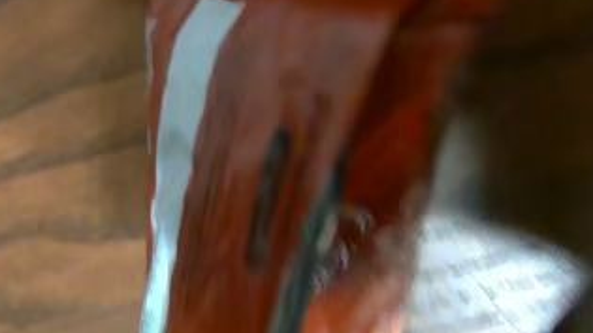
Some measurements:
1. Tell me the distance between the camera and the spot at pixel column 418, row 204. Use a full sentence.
The scene depth at the spot at pixel column 418, row 204 is 0.088 metres.
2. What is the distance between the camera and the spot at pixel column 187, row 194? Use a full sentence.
The spot at pixel column 187, row 194 sits 0.085 metres from the camera.
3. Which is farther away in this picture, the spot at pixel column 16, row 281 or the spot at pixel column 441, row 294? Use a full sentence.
Given the spot at pixel column 16, row 281 and the spot at pixel column 441, row 294, the farther one from the lens is the spot at pixel column 16, row 281.
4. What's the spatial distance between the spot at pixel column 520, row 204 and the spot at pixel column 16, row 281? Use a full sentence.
As the crow flies, the spot at pixel column 520, row 204 to the spot at pixel column 16, row 281 is 0.108 metres.
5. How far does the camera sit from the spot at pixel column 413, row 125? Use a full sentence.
The distance from the camera to the spot at pixel column 413, row 125 is 0.081 metres.
